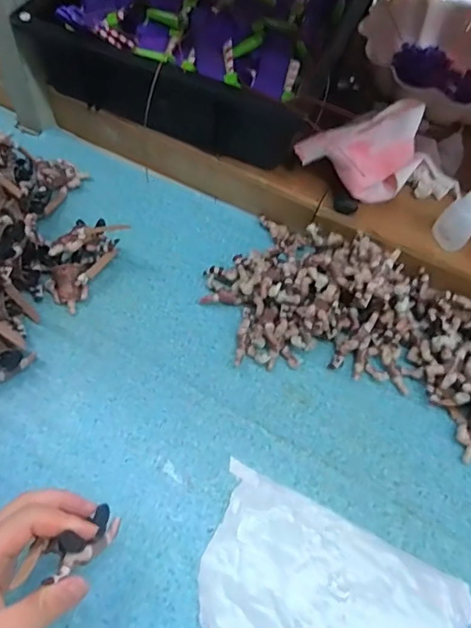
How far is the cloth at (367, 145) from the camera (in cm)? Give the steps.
Edges: (296, 157), (424, 105)
True size ≈ 13.7 cm
Apparent size = √((424 − 296)² + (157 − 105)²) = 138 px
Focal length ≈ 480 px
Distance from the camera = focal length × true size ÷ apparent size = 480 × 13.7 ÷ 138 = 47.7 cm
